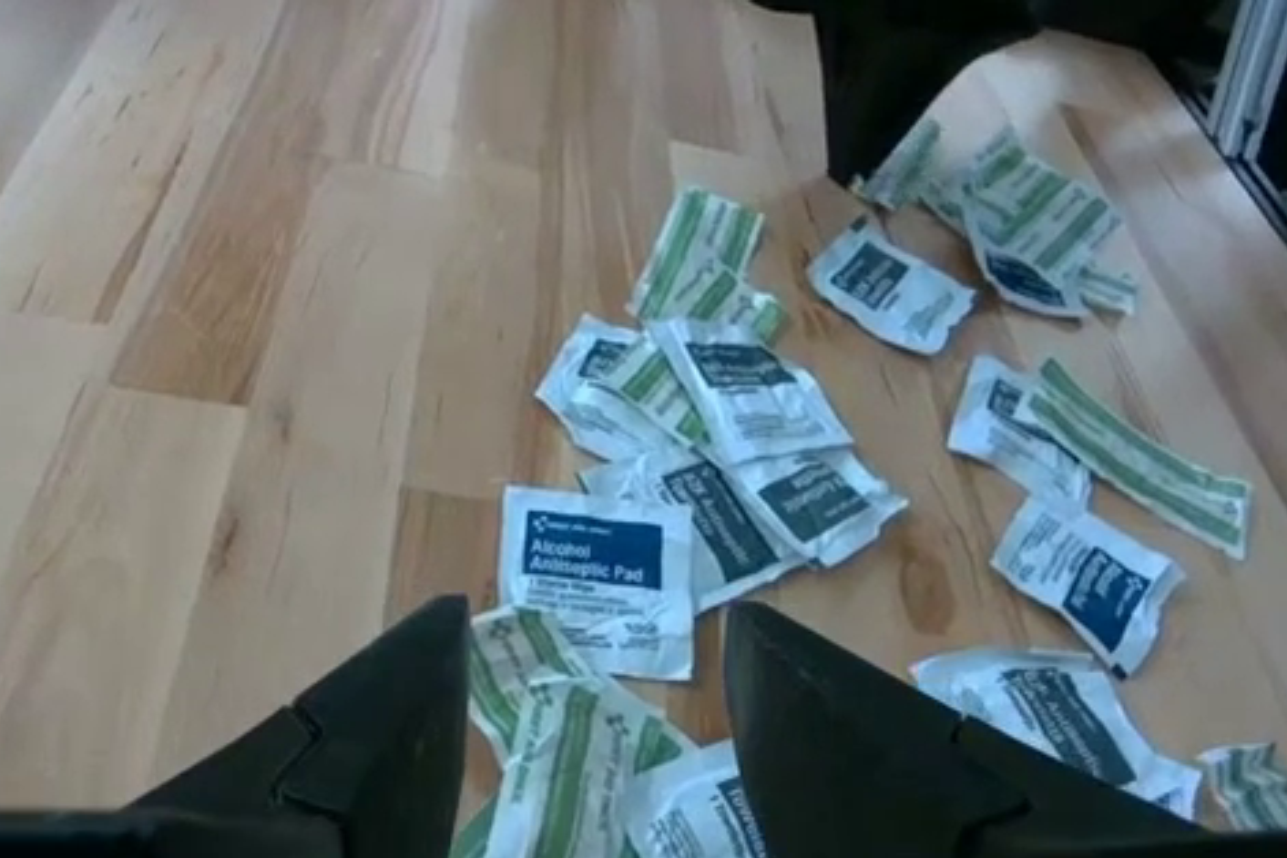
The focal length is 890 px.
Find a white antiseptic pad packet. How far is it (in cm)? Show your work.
Pixel: (1067, 558)
Opposite edges: (1005, 539), (1157, 624)
Apparent span = √((1157 − 1005)² + (624 − 539)²) = 174 px
Actual span ≈ 4.9 cm
Distance = focal length × actual span / apparent span = 890 × 4.9 / 174 = 25.1 cm
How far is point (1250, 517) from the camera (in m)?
0.30
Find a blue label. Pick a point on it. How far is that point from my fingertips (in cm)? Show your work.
Where the fingertips would meet: at (612, 653), depth ≈ 11.0 cm
Blue label: at (607, 550), depth ≈ 23.8 cm
Forward = object depth − fingertip depth = 23.8 − 11.0 = 12.8 cm
Right of the fingertips ≈ 1.1 cm
Down from the fingertips ≈ -0.5 cm
Distance = √(forward² + right² + down²) = √(12.8² + 1.1² + (-0.5)²) = 12.9 cm
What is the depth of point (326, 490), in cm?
23.4
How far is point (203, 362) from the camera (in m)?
0.25
